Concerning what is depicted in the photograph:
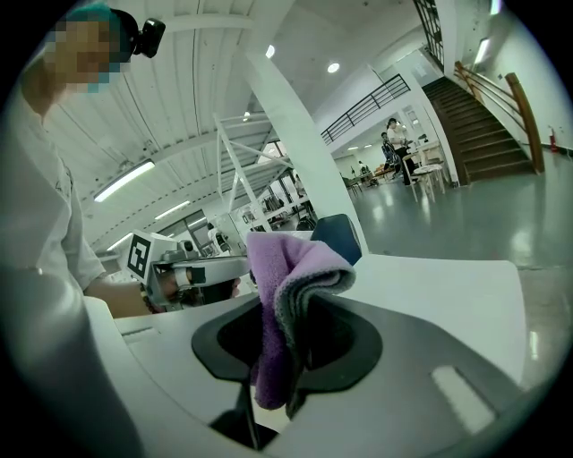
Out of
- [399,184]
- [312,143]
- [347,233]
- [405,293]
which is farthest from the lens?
[399,184]

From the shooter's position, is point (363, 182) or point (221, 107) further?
point (363, 182)

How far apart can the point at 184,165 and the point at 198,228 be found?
2492 mm

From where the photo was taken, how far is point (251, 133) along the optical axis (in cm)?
116.9

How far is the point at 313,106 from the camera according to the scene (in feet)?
14.010

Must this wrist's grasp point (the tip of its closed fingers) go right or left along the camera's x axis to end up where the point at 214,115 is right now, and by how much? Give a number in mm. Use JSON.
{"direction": "left", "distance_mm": 586}

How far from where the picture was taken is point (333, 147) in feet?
17.170

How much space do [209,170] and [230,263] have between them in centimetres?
400.0

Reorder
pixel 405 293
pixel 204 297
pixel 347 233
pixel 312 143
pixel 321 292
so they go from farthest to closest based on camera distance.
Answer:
pixel 312 143
pixel 347 233
pixel 405 293
pixel 204 297
pixel 321 292

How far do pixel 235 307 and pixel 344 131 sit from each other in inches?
255.62

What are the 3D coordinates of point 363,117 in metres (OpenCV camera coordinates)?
(2.865, -4.068, 3.866)

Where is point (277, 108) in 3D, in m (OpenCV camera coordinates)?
(-0.089, -0.969, 0.910)

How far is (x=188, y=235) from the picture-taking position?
4.242m

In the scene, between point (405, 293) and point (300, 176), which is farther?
point (300, 176)

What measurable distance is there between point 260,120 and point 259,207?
874mm

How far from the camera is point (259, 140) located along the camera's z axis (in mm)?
1378

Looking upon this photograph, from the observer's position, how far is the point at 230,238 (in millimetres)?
4104

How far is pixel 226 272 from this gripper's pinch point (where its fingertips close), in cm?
8.5

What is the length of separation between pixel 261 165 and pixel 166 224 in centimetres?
494.6

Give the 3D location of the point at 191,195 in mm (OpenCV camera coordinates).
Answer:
(-3132, -971, 3770)

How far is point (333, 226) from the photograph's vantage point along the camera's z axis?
912 mm

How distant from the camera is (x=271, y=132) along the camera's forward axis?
1310 mm

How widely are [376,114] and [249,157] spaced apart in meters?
5.148

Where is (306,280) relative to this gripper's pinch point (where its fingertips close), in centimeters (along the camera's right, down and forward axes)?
(2.0, -1.5, -1.7)

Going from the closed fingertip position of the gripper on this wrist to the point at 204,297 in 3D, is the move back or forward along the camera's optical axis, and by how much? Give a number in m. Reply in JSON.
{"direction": "forward", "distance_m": 0.069}

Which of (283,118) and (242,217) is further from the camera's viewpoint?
(242,217)

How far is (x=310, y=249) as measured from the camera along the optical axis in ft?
0.360
